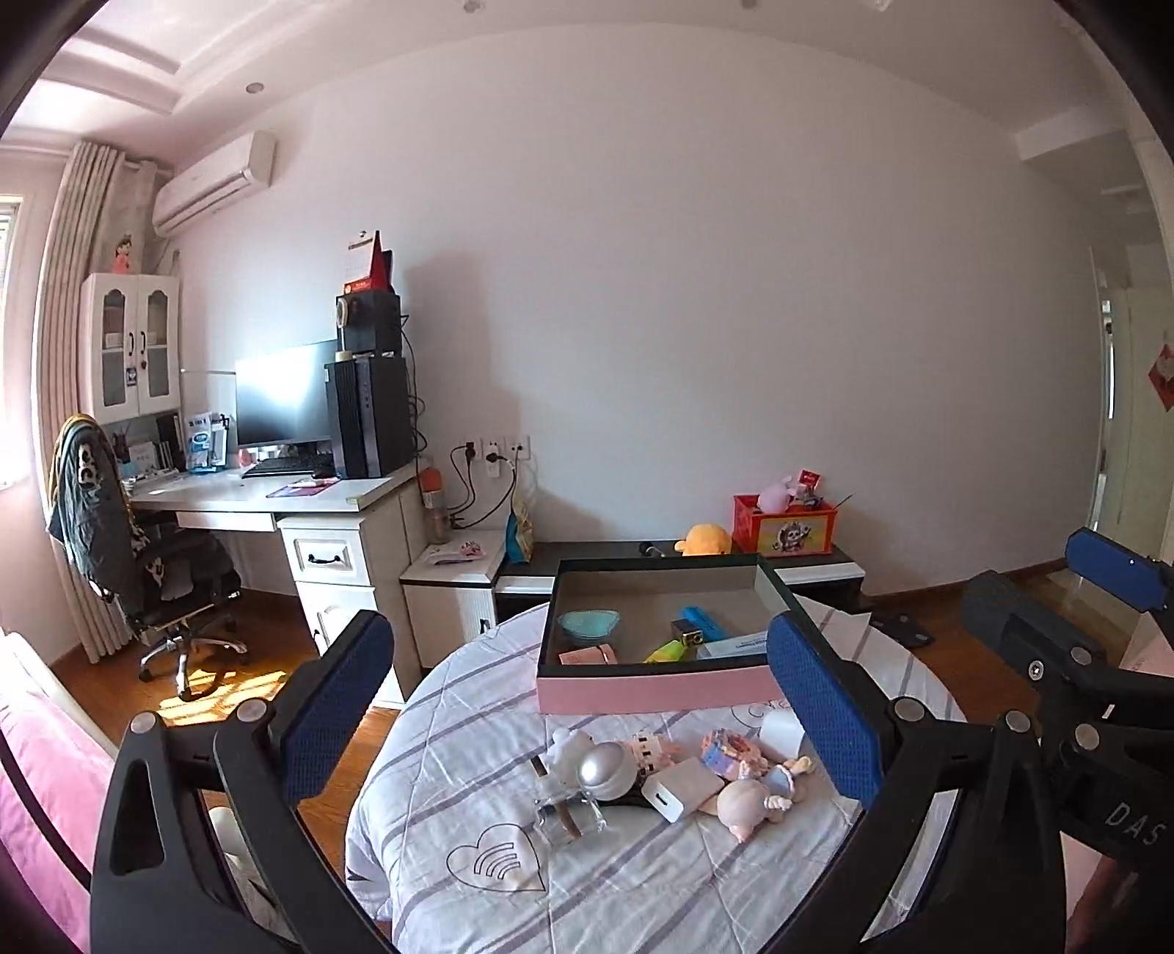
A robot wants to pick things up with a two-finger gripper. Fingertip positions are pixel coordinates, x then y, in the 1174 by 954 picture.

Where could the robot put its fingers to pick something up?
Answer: [[531, 768], [644, 792]]

